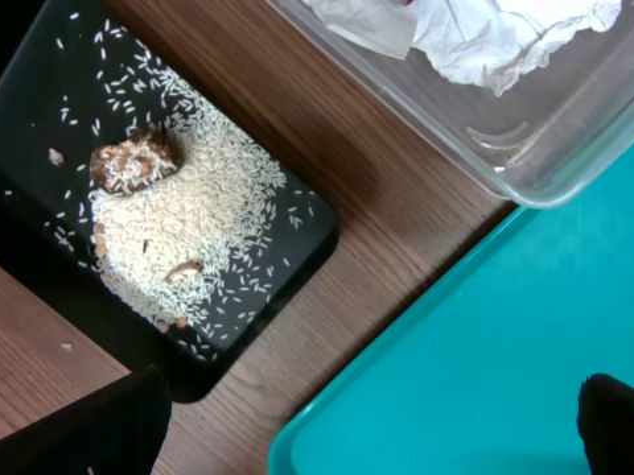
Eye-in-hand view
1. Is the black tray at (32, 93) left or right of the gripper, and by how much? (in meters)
left 0.248
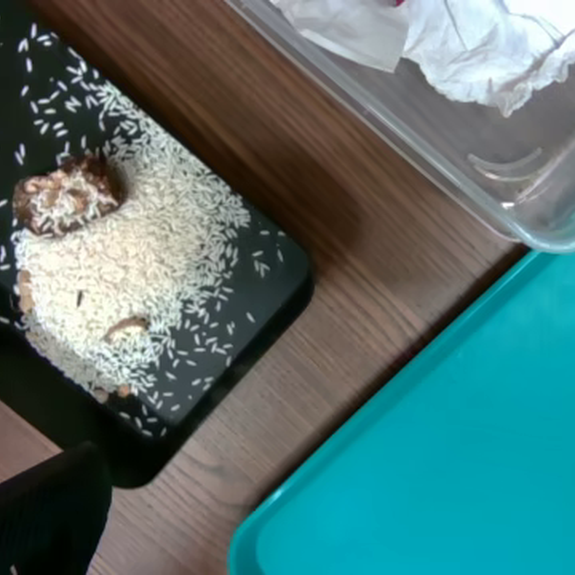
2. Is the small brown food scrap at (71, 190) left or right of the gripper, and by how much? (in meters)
left 0.158
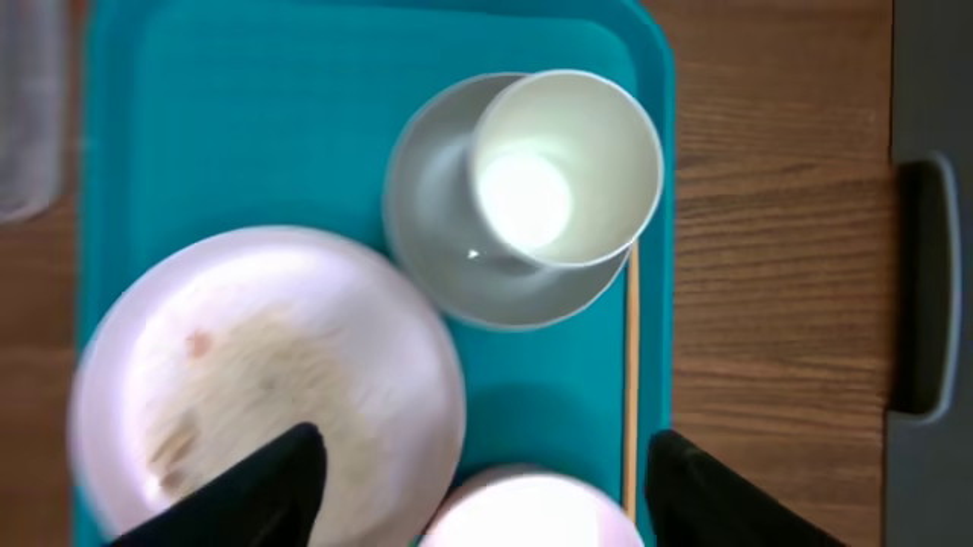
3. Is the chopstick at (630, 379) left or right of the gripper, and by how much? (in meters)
right 0.082
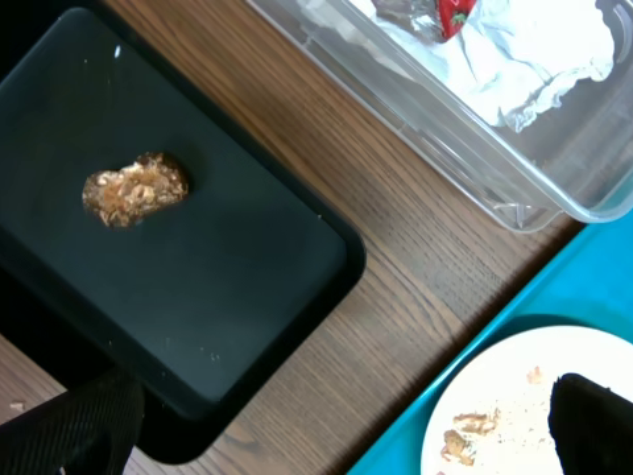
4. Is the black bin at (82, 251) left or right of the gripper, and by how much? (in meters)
left 0.183
